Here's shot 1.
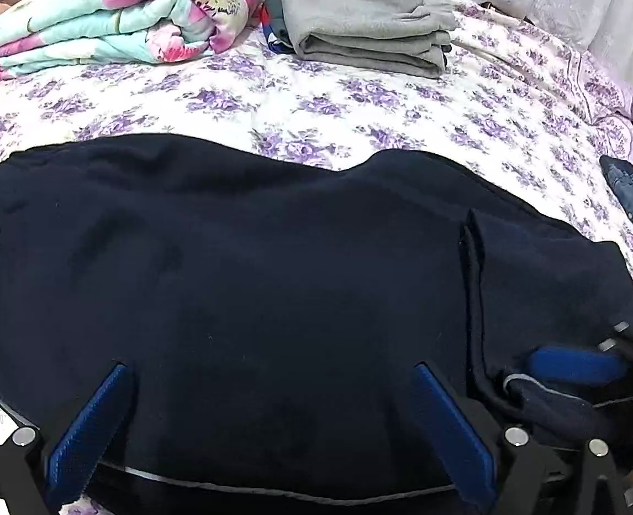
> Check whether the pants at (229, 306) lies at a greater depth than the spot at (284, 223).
no
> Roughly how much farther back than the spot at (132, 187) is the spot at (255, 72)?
16.8 centimeters
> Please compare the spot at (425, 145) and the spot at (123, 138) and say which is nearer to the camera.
the spot at (123, 138)
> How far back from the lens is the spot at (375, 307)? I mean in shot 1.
17.1 centimeters
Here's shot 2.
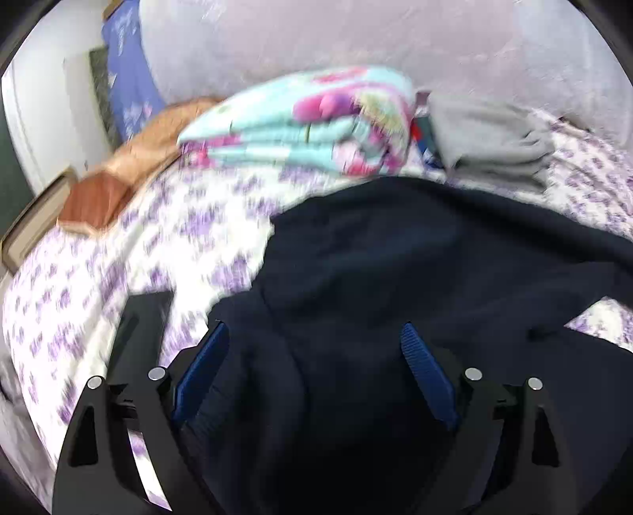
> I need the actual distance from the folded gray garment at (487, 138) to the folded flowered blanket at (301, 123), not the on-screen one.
30.1 centimeters
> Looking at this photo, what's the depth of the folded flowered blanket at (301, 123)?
32.3 centimeters
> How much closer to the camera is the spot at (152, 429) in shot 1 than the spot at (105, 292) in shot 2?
12.2 centimeters
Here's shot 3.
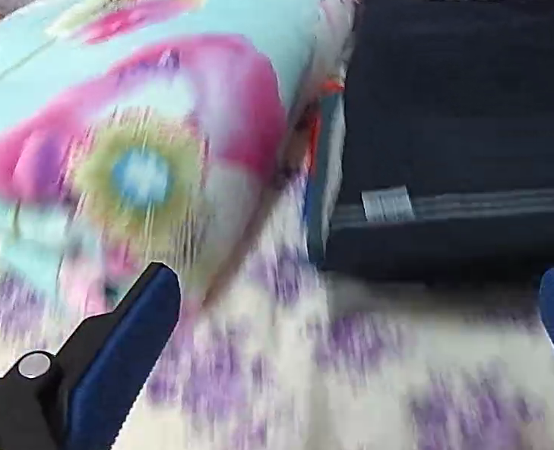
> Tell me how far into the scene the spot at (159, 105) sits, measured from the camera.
29.2 centimeters
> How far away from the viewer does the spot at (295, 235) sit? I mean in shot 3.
34.9 centimeters
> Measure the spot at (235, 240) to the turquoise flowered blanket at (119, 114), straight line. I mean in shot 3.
11.2 centimeters
